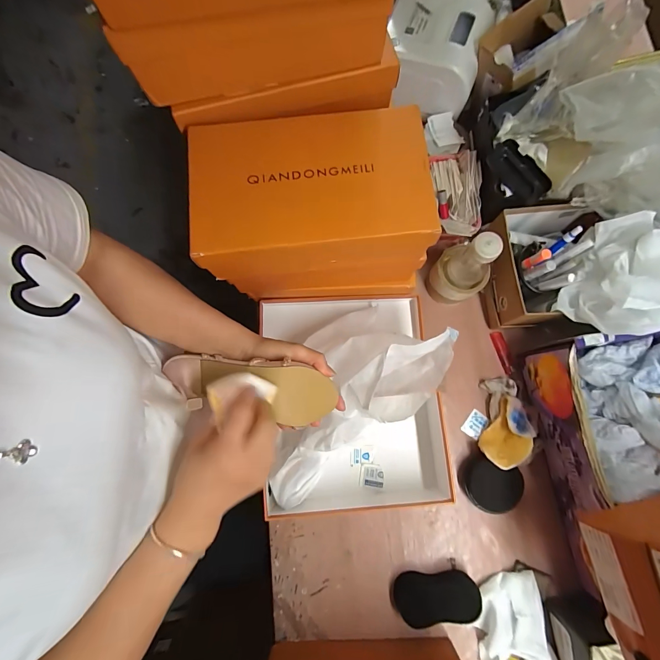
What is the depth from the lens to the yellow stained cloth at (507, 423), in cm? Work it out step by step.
Opposite edges: (507, 377), (504, 470)
Actual size across the view ≈ 16.0 cm
Size in the image = sqrt((507 - 504)^2 + (470 - 377)^2) = 93 px
Focal length ≈ 330 px
Depth = focal length * actual size / size in the image = 330 * 16.0 / 93 = 56.8 cm
